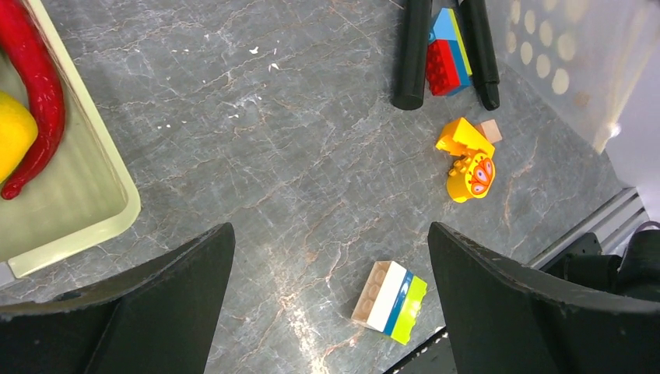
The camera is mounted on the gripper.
Query: How far left or right of the fingertips is the red chili?
(1) left 8.4 inches (2) right 8.4 inches
Result: (1)
Query: Suppose you drive the end effector forward by 2 inches. Would you still come up short of the red chili?
(1) No (2) Yes
Result: (2)
